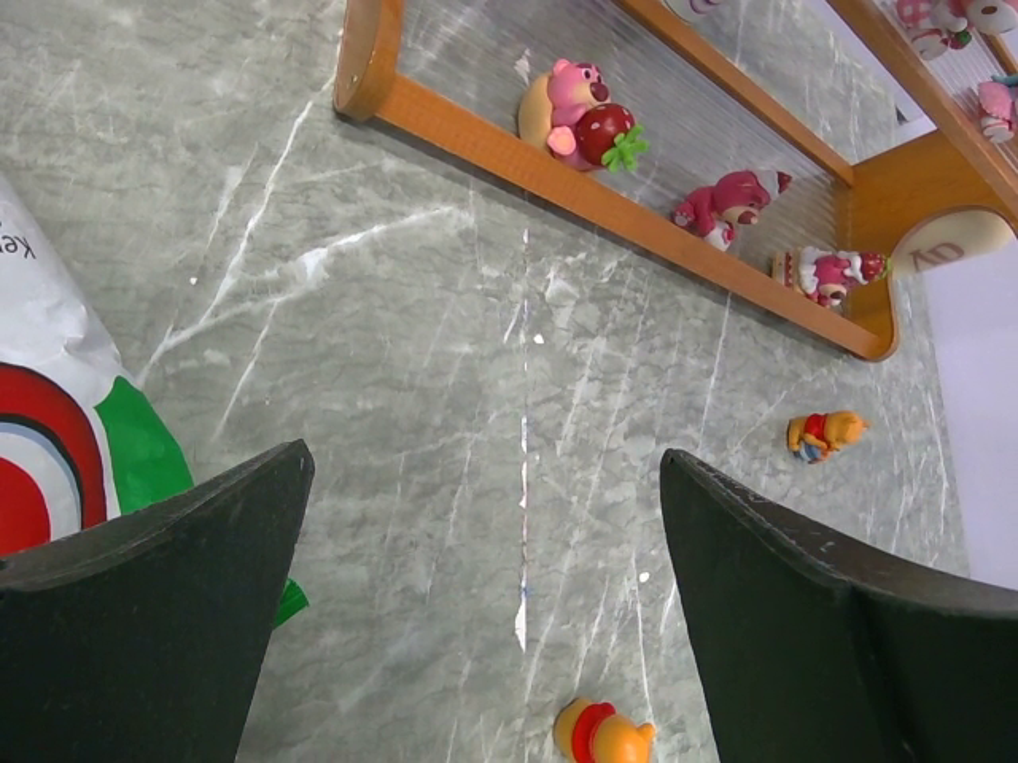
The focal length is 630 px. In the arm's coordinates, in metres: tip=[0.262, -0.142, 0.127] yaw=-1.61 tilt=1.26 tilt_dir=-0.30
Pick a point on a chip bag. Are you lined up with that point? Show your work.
Chip bag: at (89, 457)
Where the gripper would land if lowered straight down: (300, 497)
Offset right in the image ≈ -0.075 m
Offset up in the image ≈ -0.003 m
Image right, in the arm's axes = (cos(yaw), sin(yaw)) = (cos(-1.61), sin(-1.61)) = (-0.039, -0.999)
Image up, in the arm's axes = (-sin(yaw), cos(yaw)) = (0.999, -0.039)
Move = offset right × image right + offset up × image up = -0.075 × (-0.039, -0.999) + (-0.003) × (0.999, -0.039) = (0.000, 0.075) m
Goal = tip + move = (0.262, -0.142) + (0.000, 0.075) = (0.262, -0.067) m
Distance to move = √(0.000² + 0.075²) = 0.075 m
Lined up (within 0.02 m)? 0.075 ≥ 0.02, so no
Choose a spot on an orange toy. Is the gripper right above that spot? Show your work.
Orange toy: at (592, 732)
Where the gripper would land if lowered straight down: (300, 497)
Offset right in the image ≈ 0.131 m
Offset up in the image ≈ -0.092 m
Image right, in the arm's axes = (cos(yaw), sin(yaw)) = (cos(-1.61), sin(-1.61)) = (-0.039, -0.999)
Image up, in the arm's axes = (-sin(yaw), cos(yaw)) = (0.999, -0.039)
Move = offset right × image right + offset up × image up = 0.131 × (-0.039, -0.999) + (-0.092) × (0.999, -0.039) = (-0.097, -0.127) m
Goal = tip + move = (0.262, -0.142) + (-0.097, -0.127) = (0.165, -0.269) m
Distance to move = √((-0.097)² + (-0.127)²) = 0.160 m
Lined up (within 0.02 m)? 0.160 ≥ 0.02, so no
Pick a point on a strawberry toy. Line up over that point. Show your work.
Strawberry toy: at (610, 142)
Where the gripper would land if lowered straight down: (300, 497)
Offset right in the image ≈ 0.113 m
Offset up in the image ≈ 0.180 m
Image right, in the arm's axes = (cos(yaw), sin(yaw)) = (cos(-1.61), sin(-1.61)) = (-0.039, -0.999)
Image up, in the arm's axes = (-sin(yaw), cos(yaw)) = (0.999, -0.039)
Move = offset right × image right + offset up × image up = 0.113 × (-0.039, -0.999) + 0.180 × (0.999, -0.039) = (0.175, -0.120) m
Goal = tip + move = (0.262, -0.142) + (0.175, -0.120) = (0.437, -0.262) m
Distance to move = √(0.175² + (-0.120)²) = 0.212 m
Already lined up (within 0.02 m)? 0.212 ≥ 0.02, so no
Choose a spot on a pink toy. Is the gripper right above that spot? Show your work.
Pink toy: at (711, 210)
Where the gripper would land if lowered straight down: (300, 497)
Offset right in the image ≈ 0.232 m
Offset up in the image ≈ 0.199 m
Image right, in the arm's axes = (cos(yaw), sin(yaw)) = (cos(-1.61), sin(-1.61)) = (-0.039, -0.999)
Image up, in the arm's axes = (-sin(yaw), cos(yaw)) = (0.999, -0.039)
Move = offset right × image right + offset up × image up = 0.232 × (-0.039, -0.999) + 0.199 × (0.999, -0.039) = (0.190, -0.240) m
Goal = tip + move = (0.262, -0.142) + (0.190, -0.240) = (0.452, -0.382) m
Distance to move = √(0.190² + (-0.240)²) = 0.306 m
Lined up (within 0.02 m)? 0.306 ≥ 0.02, so no
